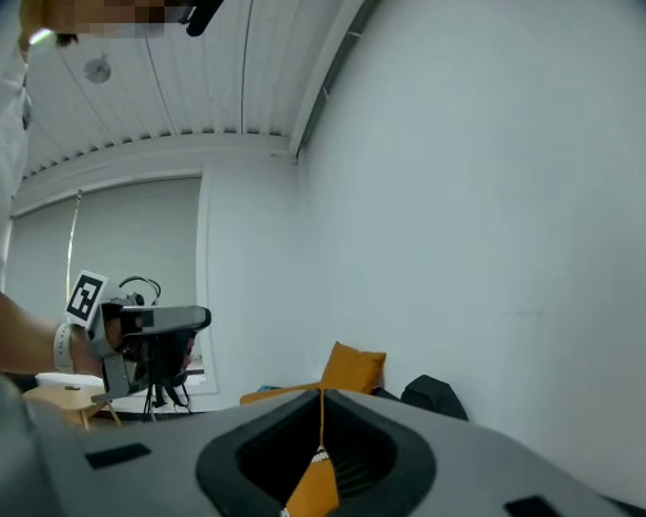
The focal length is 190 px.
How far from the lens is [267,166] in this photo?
6.380 ft

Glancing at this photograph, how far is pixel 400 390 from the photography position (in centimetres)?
62.8

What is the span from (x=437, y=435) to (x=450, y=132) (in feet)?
2.379

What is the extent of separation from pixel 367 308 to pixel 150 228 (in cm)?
209.8

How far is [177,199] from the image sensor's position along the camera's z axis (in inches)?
66.75

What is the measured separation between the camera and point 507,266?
346mm

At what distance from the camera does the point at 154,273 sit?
4.889 ft

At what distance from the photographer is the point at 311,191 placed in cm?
171.8

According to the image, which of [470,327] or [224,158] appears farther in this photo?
[224,158]

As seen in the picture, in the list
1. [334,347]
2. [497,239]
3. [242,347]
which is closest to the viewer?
[497,239]

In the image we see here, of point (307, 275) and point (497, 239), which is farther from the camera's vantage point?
point (307, 275)

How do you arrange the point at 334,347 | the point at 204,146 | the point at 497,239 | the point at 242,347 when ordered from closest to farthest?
the point at 497,239, the point at 334,347, the point at 242,347, the point at 204,146

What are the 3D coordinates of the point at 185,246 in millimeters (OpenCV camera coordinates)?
(-1285, -139, 1620)

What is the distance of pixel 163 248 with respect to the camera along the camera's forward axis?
1.563 metres

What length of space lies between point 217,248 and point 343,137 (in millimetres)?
1338

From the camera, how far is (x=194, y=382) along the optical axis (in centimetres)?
129.4

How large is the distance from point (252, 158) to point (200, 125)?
24.82 inches

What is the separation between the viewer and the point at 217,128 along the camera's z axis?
169.5 cm

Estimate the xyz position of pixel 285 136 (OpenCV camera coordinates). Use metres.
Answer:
(-0.409, -1.356, 1.995)

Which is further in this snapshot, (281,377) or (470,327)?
(281,377)

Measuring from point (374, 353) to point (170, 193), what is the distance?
2302 millimetres

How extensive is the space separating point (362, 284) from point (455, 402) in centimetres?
64.5

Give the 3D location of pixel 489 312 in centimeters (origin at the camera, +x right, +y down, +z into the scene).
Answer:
(41.2, 12.0, 37.4)
